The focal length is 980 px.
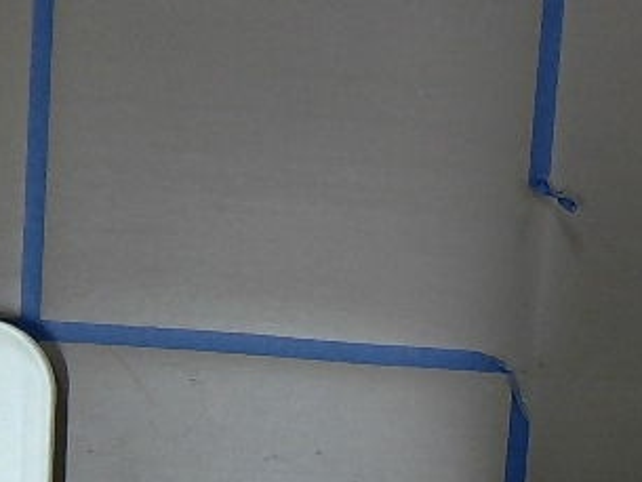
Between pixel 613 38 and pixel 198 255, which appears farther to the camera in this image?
pixel 198 255

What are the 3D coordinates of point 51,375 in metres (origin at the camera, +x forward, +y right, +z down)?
(0.487, -0.128, 0.065)

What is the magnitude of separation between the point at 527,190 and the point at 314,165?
0.102 meters

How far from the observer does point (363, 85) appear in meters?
0.472

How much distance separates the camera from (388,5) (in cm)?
47.0

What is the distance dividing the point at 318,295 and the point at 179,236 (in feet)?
0.238

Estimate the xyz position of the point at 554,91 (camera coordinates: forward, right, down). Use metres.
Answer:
(0.458, 0.110, -0.071)

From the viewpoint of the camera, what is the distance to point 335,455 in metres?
0.473

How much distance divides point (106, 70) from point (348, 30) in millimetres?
117

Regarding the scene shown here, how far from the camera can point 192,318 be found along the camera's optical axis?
484 millimetres

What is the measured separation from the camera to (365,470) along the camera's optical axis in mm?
471

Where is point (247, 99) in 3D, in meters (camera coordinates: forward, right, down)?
(0.480, -0.034, -0.066)

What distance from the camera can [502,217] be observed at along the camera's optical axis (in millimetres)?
462

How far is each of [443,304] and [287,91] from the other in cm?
12.5

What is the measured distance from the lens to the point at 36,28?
49.5cm

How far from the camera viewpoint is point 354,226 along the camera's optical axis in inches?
18.59

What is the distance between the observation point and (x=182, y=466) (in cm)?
48.5

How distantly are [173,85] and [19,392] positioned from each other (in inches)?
6.57

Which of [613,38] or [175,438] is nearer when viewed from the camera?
[613,38]

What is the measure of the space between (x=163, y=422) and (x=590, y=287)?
0.714 feet
